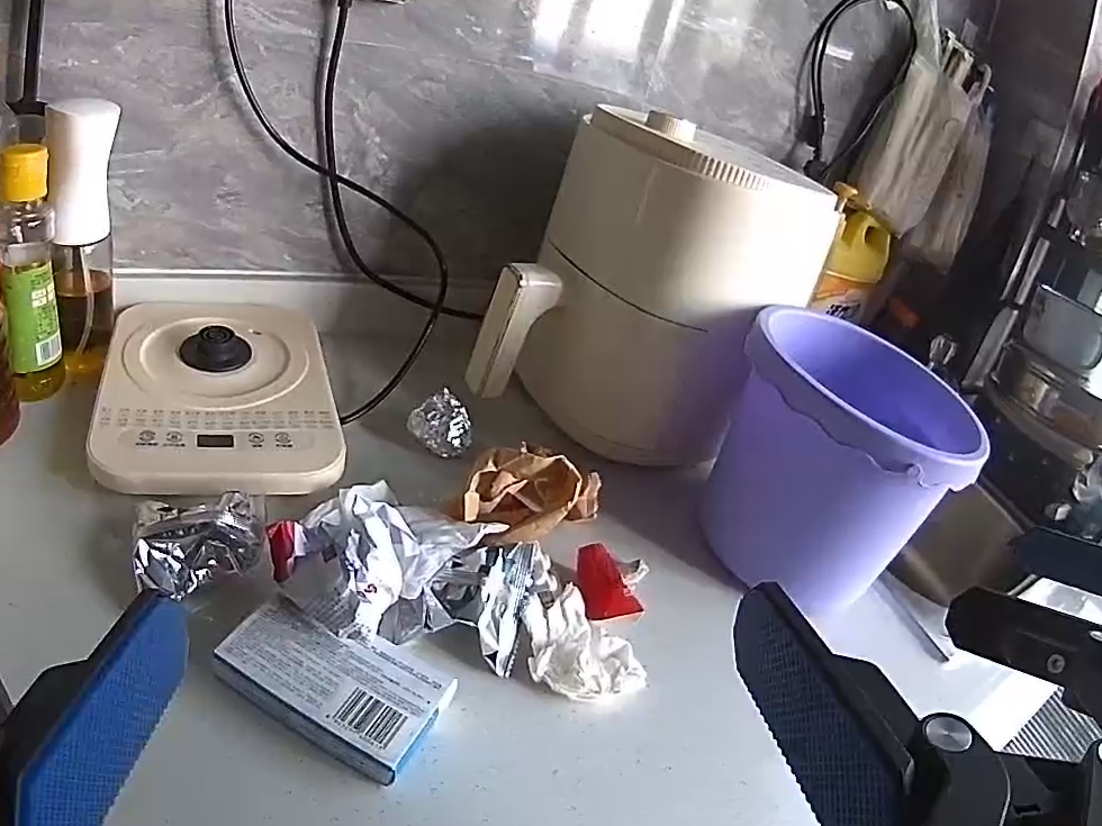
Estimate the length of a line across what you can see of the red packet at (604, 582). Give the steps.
True size ≈ 4.6 cm
Edge pixels: (592, 544), (616, 617)
Size in the image = √((616 − 592)² + (617 − 544)²) = 77 px
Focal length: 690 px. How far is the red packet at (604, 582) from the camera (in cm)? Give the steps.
Depth = focal length × true size / size in the image = 690 × 4.6 / 77 = 41.2 cm
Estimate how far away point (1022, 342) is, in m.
0.699
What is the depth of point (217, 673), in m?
0.307
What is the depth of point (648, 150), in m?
0.449
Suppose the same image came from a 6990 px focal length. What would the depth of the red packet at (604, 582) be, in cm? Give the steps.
Depth = focal length × true size / size in the image = 6990 × 4.6 / 77 = 417.6 cm
